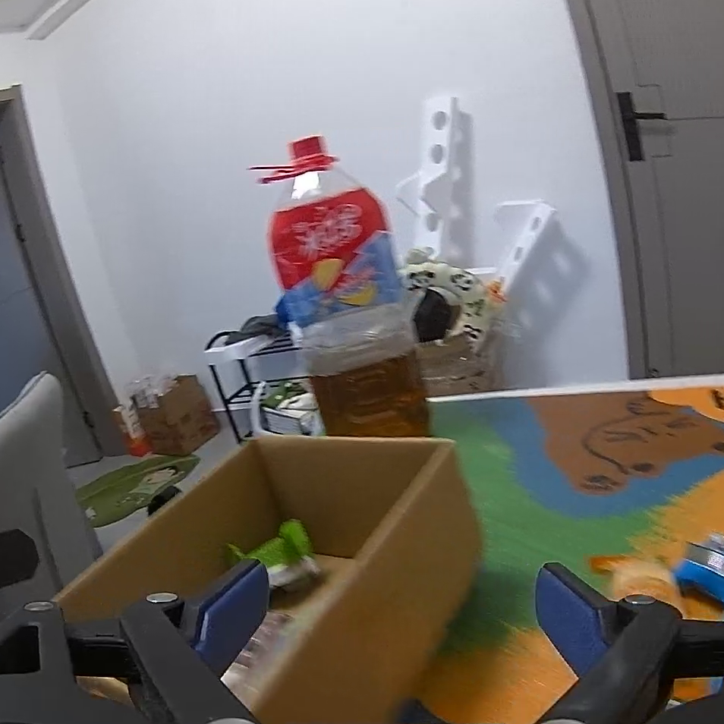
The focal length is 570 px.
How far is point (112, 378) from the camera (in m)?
2.612
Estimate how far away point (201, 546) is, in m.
0.335
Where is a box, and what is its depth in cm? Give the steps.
Location: (182, 422)
Endpoints: (165, 392), (192, 452)
Span in the image = sqrt((192 - 165)^2 + (452 - 392)^2) = 66 px
Real span ≈ 30.3 cm
Distance from the camera = focal length * real span / span in the image = 570 * 30.3 / 66 = 261.7 cm
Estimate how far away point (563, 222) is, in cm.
173.4
